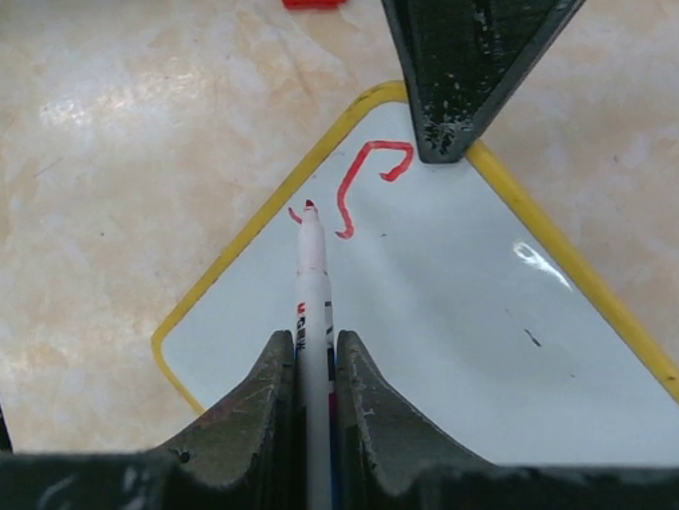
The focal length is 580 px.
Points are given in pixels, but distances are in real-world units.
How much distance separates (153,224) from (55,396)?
0.361 ft

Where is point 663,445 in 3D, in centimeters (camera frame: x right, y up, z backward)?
(10.7, -6.3, -18.9)

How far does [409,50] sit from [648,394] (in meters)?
0.131

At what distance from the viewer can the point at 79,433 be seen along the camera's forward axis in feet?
1.041

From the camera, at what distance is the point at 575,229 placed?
0.365m

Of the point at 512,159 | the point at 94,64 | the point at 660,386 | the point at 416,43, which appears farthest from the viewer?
the point at 512,159

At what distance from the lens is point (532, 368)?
20.0cm

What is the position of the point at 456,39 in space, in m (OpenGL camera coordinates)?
(0.030, 0.055, -0.148)

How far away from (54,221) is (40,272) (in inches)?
1.17

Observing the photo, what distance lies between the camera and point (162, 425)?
323 mm

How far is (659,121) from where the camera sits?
0.380m

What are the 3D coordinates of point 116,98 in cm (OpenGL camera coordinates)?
(-13.1, 9.2, -33.8)

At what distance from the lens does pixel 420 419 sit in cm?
8.8

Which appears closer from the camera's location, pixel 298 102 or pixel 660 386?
pixel 660 386

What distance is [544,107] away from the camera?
371 millimetres

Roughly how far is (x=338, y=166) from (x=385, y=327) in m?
0.064

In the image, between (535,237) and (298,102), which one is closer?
(535,237)

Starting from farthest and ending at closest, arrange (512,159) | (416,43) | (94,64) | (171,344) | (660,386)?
1. (512,159)
2. (94,64)
3. (171,344)
4. (660,386)
5. (416,43)

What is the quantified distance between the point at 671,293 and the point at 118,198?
1.141ft

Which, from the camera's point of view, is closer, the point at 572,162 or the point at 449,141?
the point at 449,141

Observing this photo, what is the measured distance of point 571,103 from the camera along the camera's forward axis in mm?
373

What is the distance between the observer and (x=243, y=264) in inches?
9.54

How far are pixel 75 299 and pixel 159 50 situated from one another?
0.154 meters
